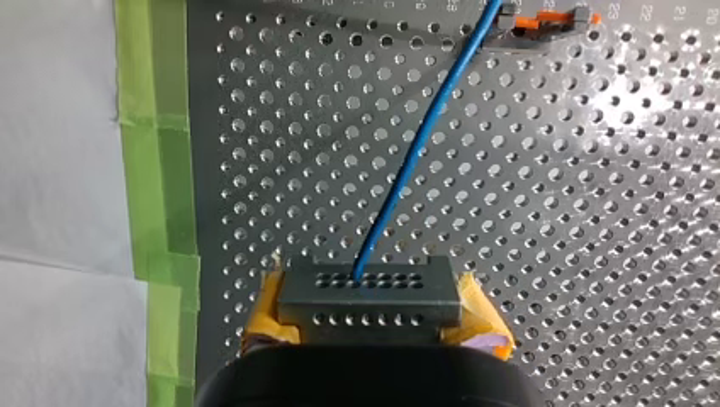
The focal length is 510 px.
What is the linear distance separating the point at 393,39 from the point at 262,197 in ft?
0.466

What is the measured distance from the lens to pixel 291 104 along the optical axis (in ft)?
1.152

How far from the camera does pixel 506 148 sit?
1.140ft

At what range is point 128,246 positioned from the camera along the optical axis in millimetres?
390

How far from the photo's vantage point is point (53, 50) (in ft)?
1.167

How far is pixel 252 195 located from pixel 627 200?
0.263m

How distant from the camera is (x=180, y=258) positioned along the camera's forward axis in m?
0.389

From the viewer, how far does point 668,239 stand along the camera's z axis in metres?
0.358

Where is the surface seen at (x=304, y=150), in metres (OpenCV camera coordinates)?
(-0.040, -0.048, 0.359)

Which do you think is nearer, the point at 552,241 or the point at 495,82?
the point at 495,82

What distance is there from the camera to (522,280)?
1.218ft

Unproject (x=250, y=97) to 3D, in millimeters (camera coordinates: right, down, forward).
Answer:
(-77, -83, 352)

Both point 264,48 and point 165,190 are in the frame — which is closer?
point 264,48

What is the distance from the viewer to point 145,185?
1.232 ft

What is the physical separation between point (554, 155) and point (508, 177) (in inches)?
1.30

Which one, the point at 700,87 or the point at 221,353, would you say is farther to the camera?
the point at 221,353

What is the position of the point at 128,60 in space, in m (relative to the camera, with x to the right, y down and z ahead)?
(-0.160, -0.108, 0.352)

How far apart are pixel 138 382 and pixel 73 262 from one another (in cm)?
11.2

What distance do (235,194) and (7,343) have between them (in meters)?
0.248

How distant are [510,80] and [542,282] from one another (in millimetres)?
147

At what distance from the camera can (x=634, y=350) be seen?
380mm
